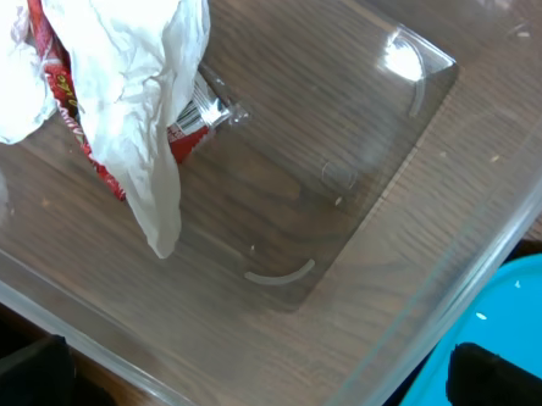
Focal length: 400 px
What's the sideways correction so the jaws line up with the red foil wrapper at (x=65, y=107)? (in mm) The sideways correction needed to align the end effector with the red foil wrapper at (x=65, y=107) is 86 millimeters left.
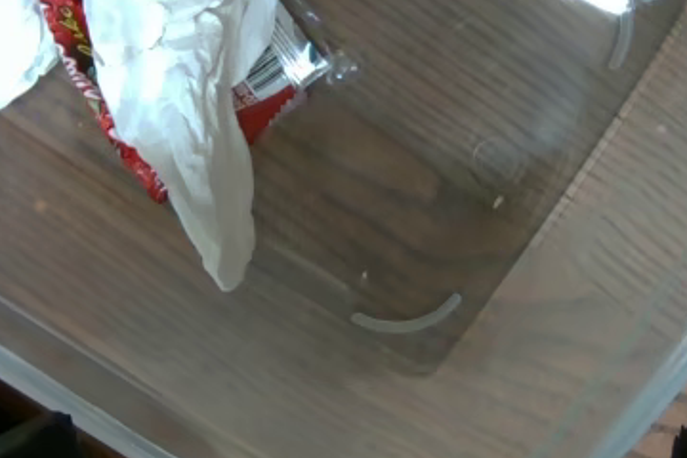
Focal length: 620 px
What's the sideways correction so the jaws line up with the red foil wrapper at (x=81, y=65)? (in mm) The sideways correction needed to align the end effector with the red foil wrapper at (x=81, y=65) is 83 millimeters left.
